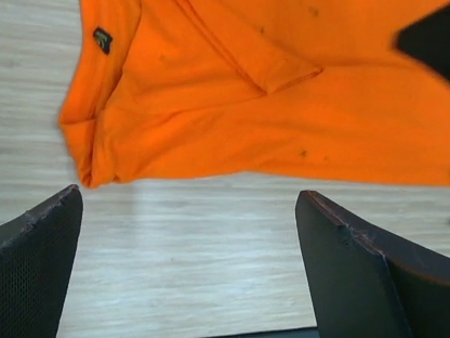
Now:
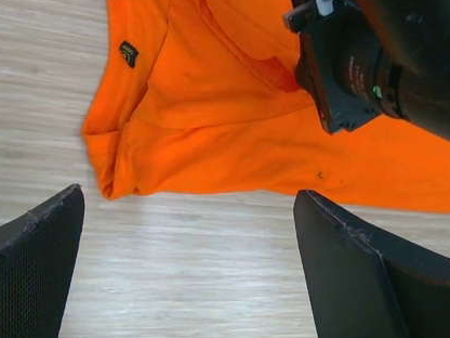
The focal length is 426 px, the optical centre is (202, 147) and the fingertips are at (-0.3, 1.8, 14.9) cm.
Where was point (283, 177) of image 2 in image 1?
[267, 157]
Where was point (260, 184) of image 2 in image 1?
[243, 166]
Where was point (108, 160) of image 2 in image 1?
[86, 149]
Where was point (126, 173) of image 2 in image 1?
[104, 160]
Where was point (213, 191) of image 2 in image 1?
[196, 175]
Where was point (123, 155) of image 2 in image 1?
[100, 143]
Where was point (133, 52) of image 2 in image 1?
[107, 38]
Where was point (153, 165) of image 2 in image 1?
[132, 152]
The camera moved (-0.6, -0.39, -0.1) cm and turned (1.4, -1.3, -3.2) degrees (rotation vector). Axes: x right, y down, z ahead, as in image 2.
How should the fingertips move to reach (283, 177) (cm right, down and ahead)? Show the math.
Same point in image 1: (267, 157)
Lens distortion: small
Corrected for the turn = (267, 157) rotated by (-1.4, 1.3, 3.2) degrees = (276, 171)
Shift in x = 276 - 283 = -7 px, too small to triangulate
Depth by eye: about 38.4 cm
Right of the camera = (x - centre x) * depth / focal length = (283 - 202) * 38.4 / 426 = 7.3 cm
Down from the camera = (y - centre y) * depth / focal length = (177 - 147) * 38.4 / 426 = 2.7 cm
From the fingertips = (right, down, depth) - fingertips = (7.3, 2.7, 38.4) - (-0.3, 1.8, 14.9) = (7.6, 0.9, 23.5) cm
Between the fingers? no
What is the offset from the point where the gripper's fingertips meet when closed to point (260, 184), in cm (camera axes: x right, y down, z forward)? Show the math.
Same point in image 1: (243, 166)
Lens distortion: small
Corrected for the turn = (243, 166) rotated by (-1.4, 1.3, 3.2) degrees = (251, 179)
Shift in x = 251 - 260 = -9 px, too small to triangulate
Depth by eye: about 37.7 cm
Right of the camera = (x - centre x) * depth / focal length = (260 - 202) * 37.7 / 426 = 5.1 cm
Down from the camera = (y - centre y) * depth / focal length = (184 - 147) * 37.7 / 426 = 3.3 cm
From the fingertips = (right, down, depth) - fingertips = (5.1, 3.3, 37.7) - (-0.3, 1.8, 14.9) = (5.4, 1.5, 22.8) cm
Between the fingers? no
